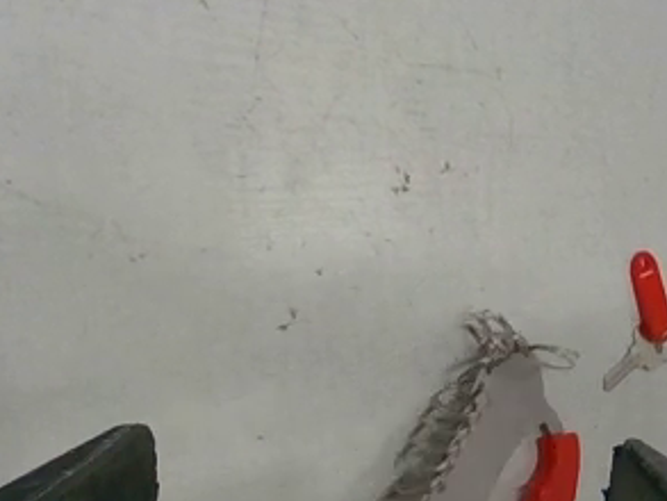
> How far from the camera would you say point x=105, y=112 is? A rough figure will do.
About 12 inches
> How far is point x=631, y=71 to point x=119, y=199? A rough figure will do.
About 12 inches
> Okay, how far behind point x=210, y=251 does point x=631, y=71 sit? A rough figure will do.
About 6 inches
